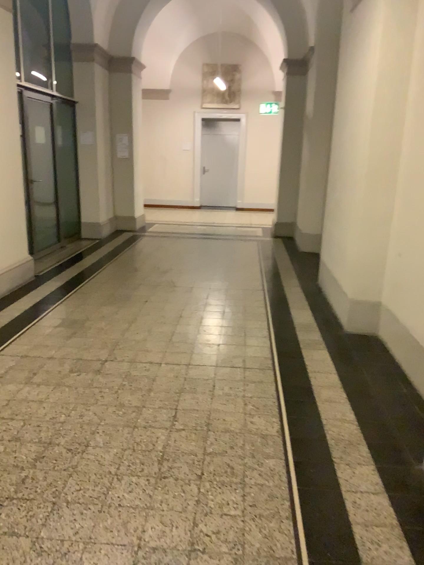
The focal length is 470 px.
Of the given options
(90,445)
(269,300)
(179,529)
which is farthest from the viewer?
(269,300)

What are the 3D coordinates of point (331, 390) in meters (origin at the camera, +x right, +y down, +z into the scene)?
(0.77, 0.73, 3.02)

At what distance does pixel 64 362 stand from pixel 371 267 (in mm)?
2493

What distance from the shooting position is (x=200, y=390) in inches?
117

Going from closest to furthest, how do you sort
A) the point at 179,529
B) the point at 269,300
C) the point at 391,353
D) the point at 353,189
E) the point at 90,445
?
the point at 179,529 → the point at 90,445 → the point at 391,353 → the point at 353,189 → the point at 269,300

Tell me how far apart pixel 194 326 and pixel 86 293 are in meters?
1.43

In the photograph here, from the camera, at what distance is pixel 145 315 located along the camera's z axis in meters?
4.29

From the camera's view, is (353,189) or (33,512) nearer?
(33,512)

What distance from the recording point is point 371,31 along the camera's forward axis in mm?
3586

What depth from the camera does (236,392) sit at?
2.97 meters

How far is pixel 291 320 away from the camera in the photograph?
4281mm

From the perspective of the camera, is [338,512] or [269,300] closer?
[338,512]

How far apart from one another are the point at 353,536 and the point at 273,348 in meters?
1.84

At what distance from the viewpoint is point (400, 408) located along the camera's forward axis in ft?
9.31

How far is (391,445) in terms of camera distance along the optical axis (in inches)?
97.1

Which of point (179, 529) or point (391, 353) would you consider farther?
point (391, 353)

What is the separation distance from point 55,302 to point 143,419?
2.29 metres

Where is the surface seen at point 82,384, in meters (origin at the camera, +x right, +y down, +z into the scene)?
(-0.83, 0.69, 3.02)

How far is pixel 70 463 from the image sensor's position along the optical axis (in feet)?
7.40

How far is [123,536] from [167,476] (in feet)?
1.24

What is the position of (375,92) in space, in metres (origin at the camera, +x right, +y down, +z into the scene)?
(1.25, -1.39, 3.58)

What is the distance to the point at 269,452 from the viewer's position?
7.80ft

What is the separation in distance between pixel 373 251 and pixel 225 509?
2502 millimetres
